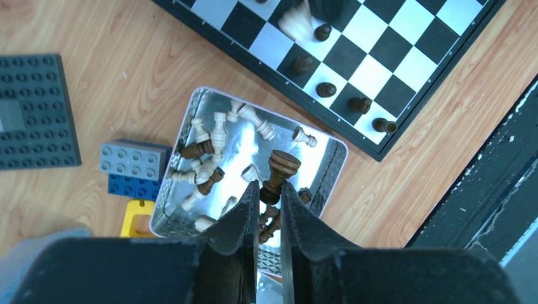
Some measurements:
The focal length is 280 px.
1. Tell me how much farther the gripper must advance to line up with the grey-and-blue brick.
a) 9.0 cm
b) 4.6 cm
a)
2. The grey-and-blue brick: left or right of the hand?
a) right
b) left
b)
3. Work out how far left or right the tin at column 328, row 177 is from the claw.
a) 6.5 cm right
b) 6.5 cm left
a)
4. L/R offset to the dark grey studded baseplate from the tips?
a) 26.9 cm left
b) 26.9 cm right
a)
